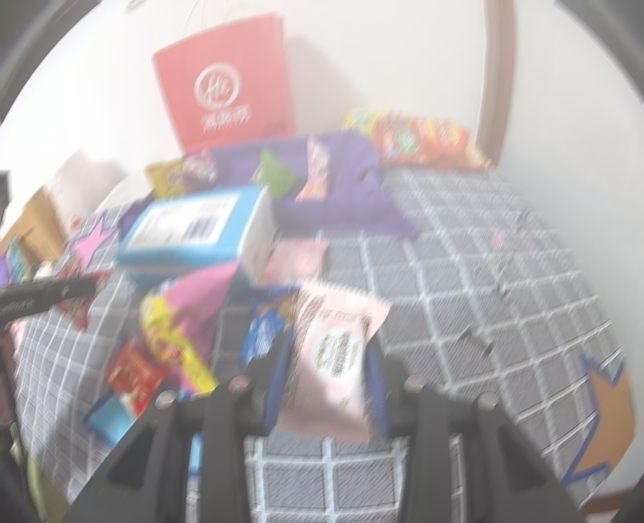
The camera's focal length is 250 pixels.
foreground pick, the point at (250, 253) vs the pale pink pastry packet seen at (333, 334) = the pale pink pastry packet seen at (333, 334)
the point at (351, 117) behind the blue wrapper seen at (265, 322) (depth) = 23.1 centimeters
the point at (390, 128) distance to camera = 33.1 centimeters
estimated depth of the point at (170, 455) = 4.3 centimeters
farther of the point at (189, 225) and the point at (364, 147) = the point at (364, 147)
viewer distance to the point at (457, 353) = 16.0 centimeters
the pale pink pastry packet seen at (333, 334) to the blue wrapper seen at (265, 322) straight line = 7.5 centimeters
